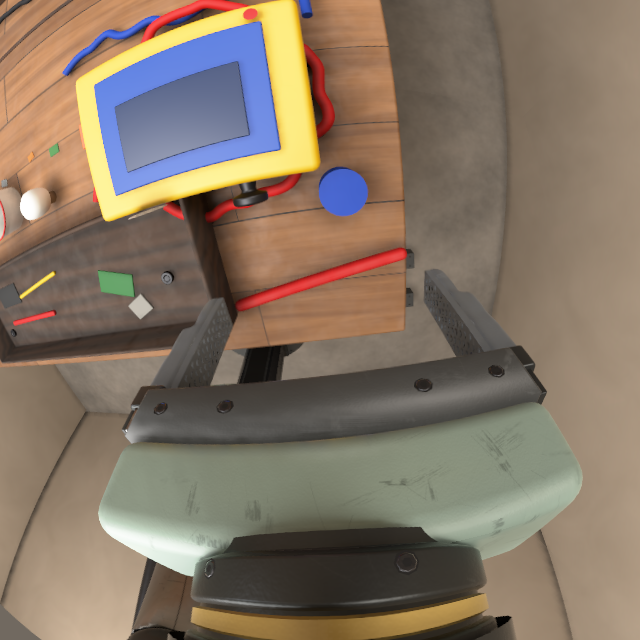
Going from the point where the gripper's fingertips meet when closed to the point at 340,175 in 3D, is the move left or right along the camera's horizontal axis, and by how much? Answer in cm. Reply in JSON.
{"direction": "right", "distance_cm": 2.5}

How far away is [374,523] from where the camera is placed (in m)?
0.043

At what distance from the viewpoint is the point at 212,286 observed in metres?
0.447

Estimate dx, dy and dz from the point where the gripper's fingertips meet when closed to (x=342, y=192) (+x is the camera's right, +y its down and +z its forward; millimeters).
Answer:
(28, -164, 225)

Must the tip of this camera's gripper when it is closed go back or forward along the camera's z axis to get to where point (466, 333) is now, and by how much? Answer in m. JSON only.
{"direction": "back", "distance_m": 0.055}

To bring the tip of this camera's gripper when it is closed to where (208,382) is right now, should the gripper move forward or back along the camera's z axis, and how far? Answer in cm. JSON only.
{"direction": "back", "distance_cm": 3.6}

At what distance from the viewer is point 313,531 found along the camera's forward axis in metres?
0.039

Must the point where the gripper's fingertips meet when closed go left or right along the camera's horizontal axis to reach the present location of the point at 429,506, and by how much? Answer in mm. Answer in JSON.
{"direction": "right", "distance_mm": 17}

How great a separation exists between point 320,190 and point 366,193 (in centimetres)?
6.4

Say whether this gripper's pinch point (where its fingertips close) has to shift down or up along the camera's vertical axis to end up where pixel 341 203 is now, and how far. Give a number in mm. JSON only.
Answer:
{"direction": "up", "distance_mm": 150}

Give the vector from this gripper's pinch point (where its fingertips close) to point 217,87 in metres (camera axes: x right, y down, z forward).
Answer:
(-0.111, -0.234, 0.075)

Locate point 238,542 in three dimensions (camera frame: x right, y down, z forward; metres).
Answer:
(-0.014, 0.039, 0.041)

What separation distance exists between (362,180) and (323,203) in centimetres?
6.3

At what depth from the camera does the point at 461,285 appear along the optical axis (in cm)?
134.7

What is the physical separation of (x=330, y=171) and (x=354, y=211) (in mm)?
77

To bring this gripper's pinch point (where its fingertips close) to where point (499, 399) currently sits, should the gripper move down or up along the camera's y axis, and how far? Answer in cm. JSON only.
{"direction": "down", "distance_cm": 3.0}

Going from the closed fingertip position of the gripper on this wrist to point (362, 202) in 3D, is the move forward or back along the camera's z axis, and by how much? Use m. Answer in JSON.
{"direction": "forward", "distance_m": 0.232}

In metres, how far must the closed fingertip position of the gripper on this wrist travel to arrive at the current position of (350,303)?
0.392

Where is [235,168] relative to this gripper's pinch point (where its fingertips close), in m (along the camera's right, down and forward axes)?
(-0.097, -0.157, 0.133)

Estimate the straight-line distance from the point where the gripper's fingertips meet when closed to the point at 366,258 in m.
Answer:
0.347
